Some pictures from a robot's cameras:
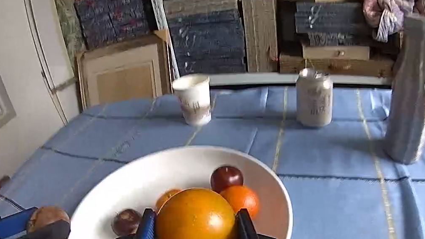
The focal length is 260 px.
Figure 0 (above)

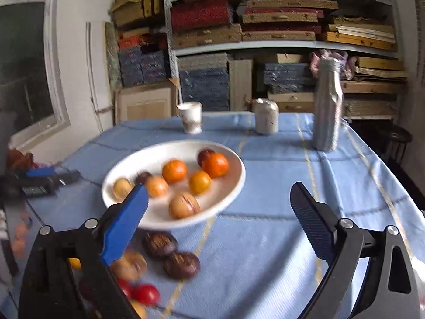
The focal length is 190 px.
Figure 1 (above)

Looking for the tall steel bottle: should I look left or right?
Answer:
right
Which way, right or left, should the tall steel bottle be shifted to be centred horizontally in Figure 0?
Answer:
left
